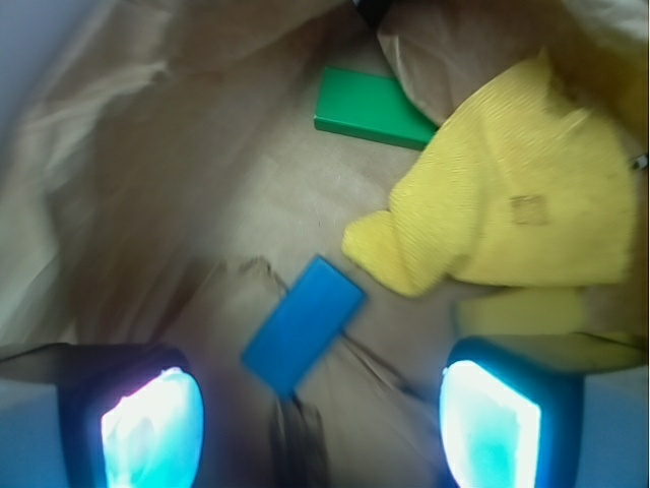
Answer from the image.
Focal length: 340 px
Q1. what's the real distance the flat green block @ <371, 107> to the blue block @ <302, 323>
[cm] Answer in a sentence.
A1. The distance separating the flat green block @ <371, 107> and the blue block @ <302, 323> is roughly 11 cm.

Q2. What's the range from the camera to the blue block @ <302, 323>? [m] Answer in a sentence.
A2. In camera coordinates, the blue block @ <302, 323> has a depth of 0.16 m.

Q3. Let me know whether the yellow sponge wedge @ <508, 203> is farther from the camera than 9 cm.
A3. yes

